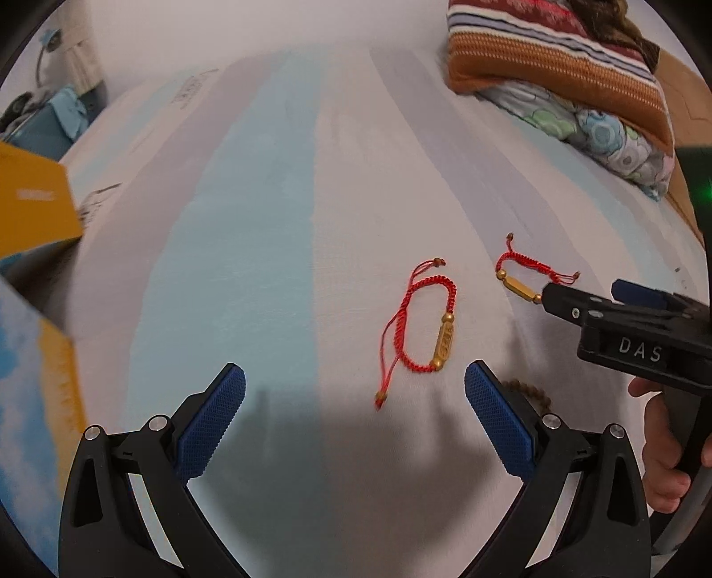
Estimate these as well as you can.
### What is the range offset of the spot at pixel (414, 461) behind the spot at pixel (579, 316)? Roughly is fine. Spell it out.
One inch.

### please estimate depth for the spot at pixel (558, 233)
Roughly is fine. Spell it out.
Ten inches.

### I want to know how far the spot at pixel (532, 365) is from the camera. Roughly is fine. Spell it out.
Six inches.

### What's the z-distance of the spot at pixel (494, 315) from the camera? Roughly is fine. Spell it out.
Seven inches.

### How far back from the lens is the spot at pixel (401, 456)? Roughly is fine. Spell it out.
Five inches.

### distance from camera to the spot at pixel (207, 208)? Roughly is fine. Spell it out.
Ten inches.

